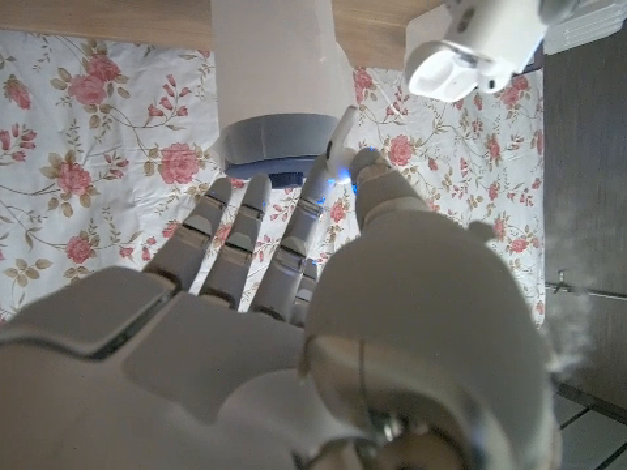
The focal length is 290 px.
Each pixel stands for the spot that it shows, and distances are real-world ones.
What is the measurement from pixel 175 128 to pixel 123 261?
0.924 feet

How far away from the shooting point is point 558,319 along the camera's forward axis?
186.3cm

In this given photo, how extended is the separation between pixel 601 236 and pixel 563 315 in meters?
0.459

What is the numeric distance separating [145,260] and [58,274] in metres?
0.162

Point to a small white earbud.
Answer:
(337, 133)

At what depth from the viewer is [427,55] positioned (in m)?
0.138

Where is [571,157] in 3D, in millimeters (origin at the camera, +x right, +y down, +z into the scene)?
(1402, -390, 1739)

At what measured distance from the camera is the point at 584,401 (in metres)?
1.798

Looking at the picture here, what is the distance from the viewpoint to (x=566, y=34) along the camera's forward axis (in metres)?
0.519

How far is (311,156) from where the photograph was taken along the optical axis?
1.020ft

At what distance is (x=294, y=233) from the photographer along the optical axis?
0.149 metres

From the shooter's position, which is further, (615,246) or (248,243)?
(615,246)

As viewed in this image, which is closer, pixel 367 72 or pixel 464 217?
pixel 367 72

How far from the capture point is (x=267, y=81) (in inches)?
11.89

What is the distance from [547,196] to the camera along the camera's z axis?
1.839 meters

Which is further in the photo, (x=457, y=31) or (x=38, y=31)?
(x=38, y=31)

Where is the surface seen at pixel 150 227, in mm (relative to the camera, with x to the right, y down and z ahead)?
(-348, -14, 590)

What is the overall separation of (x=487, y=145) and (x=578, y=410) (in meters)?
1.683
